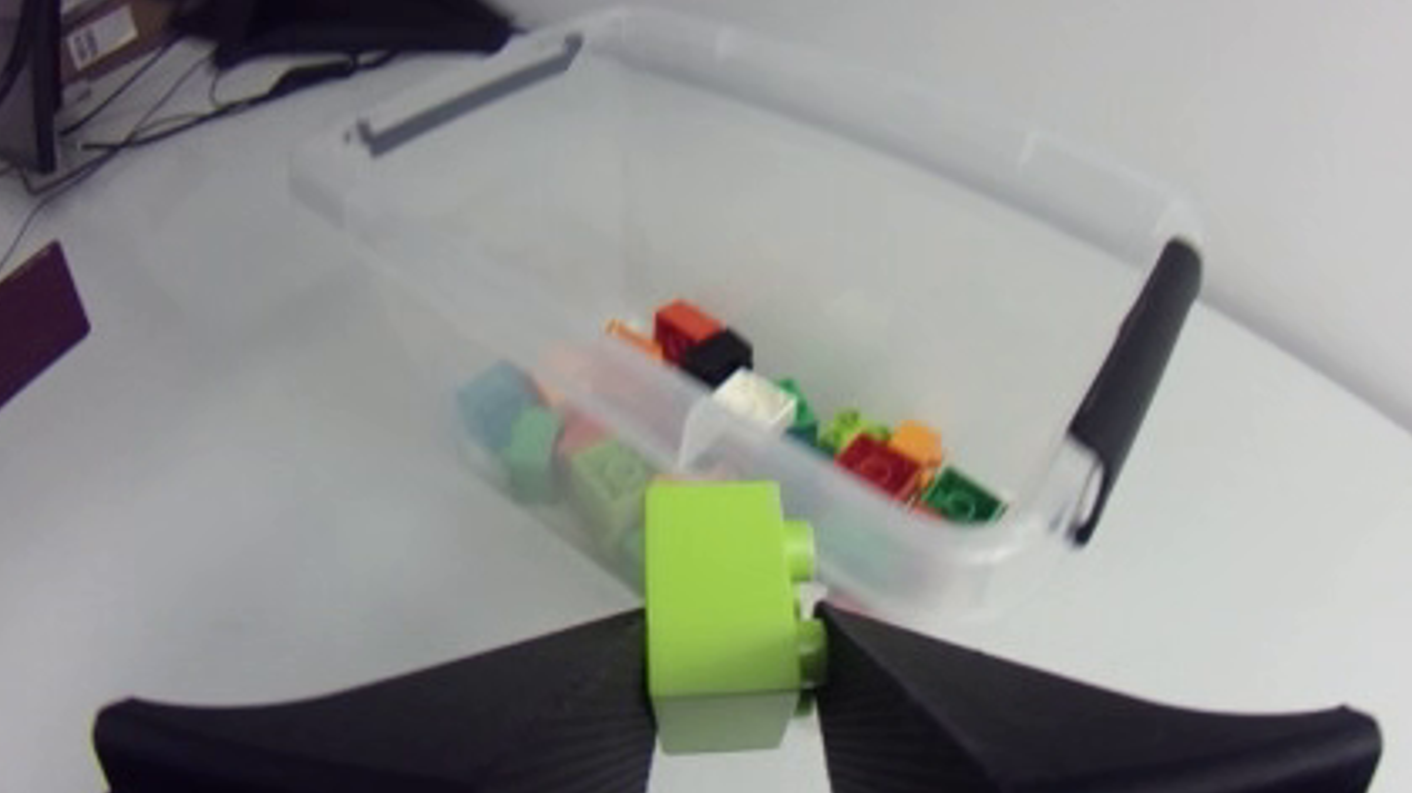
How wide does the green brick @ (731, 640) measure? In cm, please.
1.9 cm
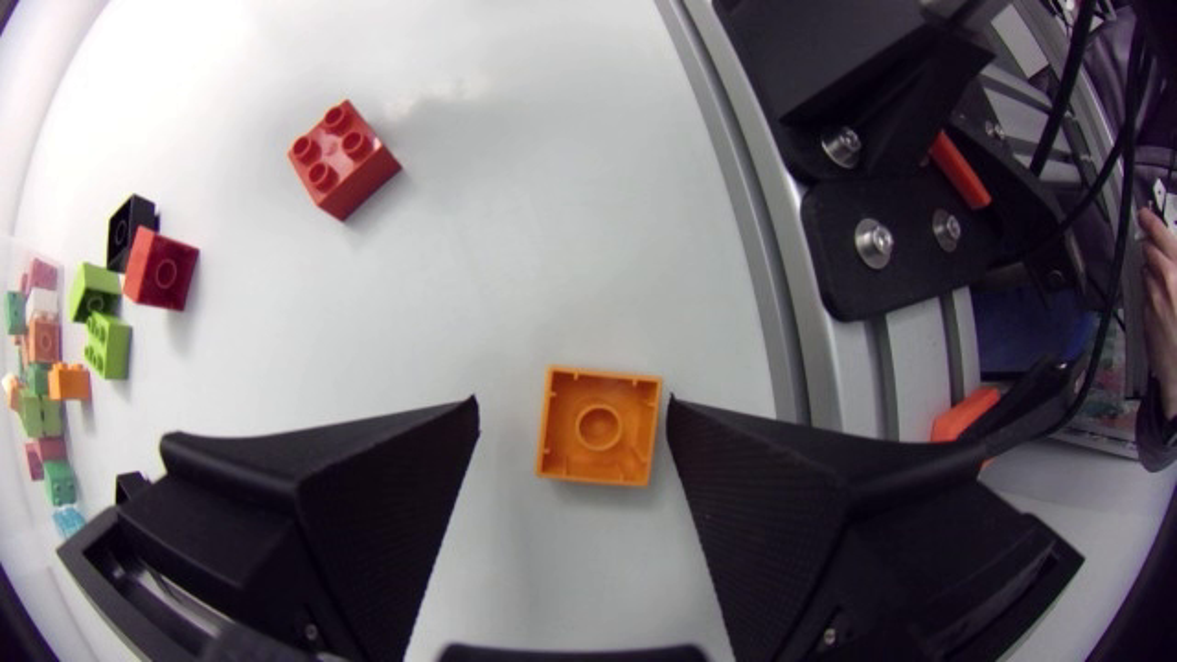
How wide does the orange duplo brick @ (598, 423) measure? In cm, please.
3.2 cm
